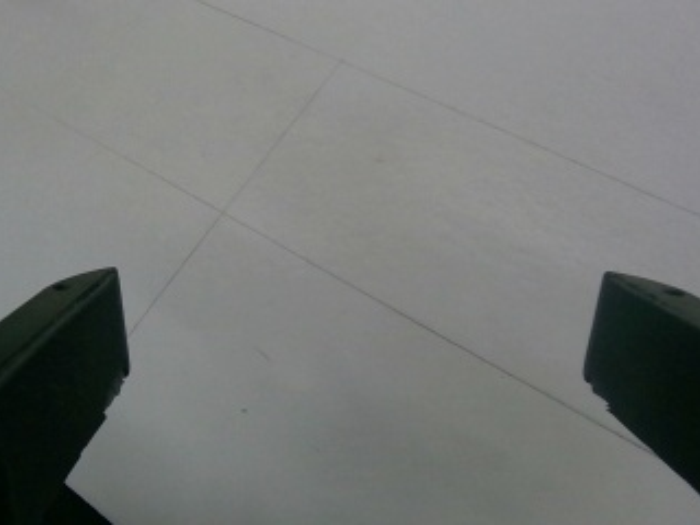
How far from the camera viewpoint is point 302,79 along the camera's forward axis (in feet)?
0.715

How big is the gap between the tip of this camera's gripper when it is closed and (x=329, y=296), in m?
0.068

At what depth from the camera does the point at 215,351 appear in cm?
17.0

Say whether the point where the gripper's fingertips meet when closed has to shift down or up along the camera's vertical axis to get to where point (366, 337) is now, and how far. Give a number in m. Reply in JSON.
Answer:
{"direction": "down", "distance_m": 0.021}

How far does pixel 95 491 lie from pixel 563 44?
0.267 meters

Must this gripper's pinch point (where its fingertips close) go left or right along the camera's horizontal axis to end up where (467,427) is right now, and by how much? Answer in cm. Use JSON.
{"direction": "right", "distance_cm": 4.0}

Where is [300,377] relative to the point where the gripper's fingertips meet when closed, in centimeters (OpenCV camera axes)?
(-1.7, 3.4, 5.5)

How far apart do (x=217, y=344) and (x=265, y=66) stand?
0.433ft

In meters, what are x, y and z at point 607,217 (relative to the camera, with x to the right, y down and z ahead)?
(0.100, -0.018, 0.195)

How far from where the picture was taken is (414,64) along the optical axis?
0.729 feet

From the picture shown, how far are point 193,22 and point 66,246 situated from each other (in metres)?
0.128

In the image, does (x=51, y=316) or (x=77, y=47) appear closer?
(x=51, y=316)

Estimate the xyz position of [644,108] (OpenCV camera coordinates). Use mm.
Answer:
(126, -67, 216)

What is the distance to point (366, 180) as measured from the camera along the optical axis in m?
0.199

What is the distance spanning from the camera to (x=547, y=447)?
0.163m

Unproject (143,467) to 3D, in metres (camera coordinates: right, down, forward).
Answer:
(-0.070, 0.069, 0.155)

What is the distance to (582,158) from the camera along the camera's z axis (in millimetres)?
205

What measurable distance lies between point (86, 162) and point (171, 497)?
0.142 metres

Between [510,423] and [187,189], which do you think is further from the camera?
[187,189]

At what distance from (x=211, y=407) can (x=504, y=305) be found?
0.368 feet

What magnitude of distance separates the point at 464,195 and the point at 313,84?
0.281 feet

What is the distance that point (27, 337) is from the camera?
0.201ft

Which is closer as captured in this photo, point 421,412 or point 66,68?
point 421,412

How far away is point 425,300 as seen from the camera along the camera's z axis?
180 mm

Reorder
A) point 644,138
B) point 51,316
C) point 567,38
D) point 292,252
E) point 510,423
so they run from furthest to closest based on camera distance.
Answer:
1. point 567,38
2. point 644,138
3. point 292,252
4. point 510,423
5. point 51,316

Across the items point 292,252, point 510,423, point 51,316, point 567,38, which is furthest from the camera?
point 567,38

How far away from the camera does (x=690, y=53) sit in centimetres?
22.8
